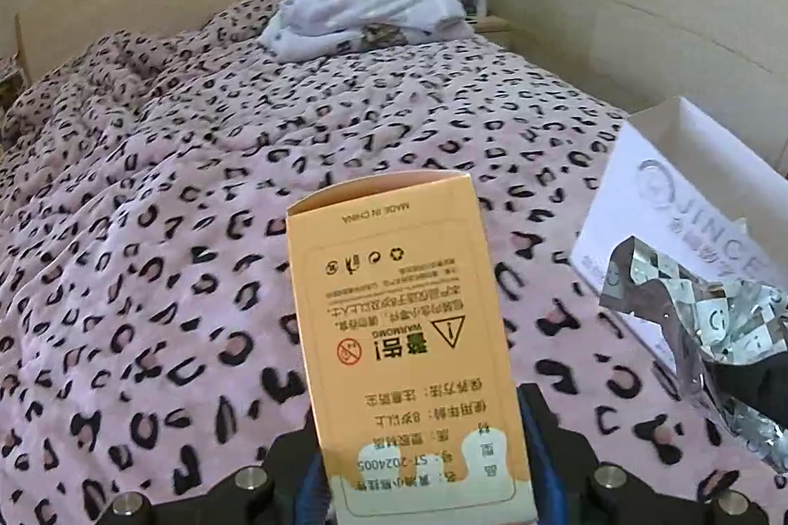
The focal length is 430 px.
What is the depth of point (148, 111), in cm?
74.8
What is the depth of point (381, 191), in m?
0.096
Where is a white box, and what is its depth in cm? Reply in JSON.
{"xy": [682, 186], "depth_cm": 26.0}
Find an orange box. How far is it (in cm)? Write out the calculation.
Location: (414, 397)
Opposite edges: (308, 382), (506, 344)
Size in the image = √((506 - 308)² + (382 - 344)²) = 202 px
Physical size ≈ 4.3 cm
Distance = focal length × physical size / size in the image = 430 × 4.3 / 202 = 9.2 cm
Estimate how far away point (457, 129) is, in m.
0.616
